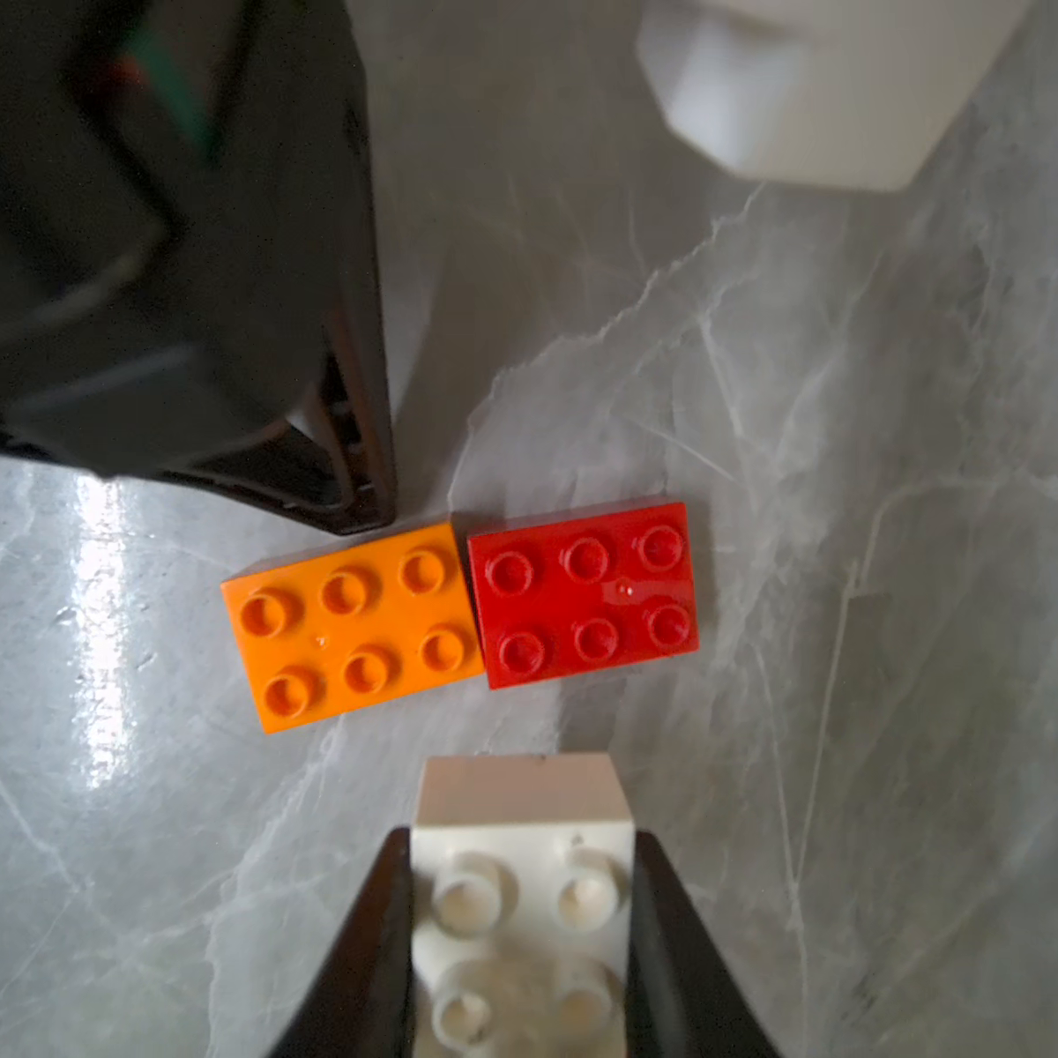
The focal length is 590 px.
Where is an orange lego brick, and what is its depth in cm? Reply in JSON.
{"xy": [351, 626], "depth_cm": 12.3}
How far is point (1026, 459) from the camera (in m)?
0.159
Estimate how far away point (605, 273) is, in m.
0.140
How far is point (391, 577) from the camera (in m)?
0.123
